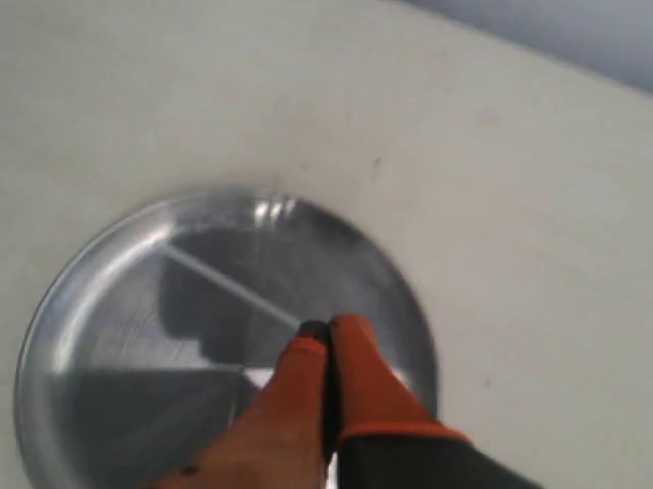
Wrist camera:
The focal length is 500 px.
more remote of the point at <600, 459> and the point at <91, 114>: point at <91, 114>
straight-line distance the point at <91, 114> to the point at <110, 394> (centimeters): 22
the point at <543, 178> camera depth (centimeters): 43
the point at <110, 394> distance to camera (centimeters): 32
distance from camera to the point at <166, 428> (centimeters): 31
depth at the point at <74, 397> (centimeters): 31
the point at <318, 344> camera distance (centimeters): 10
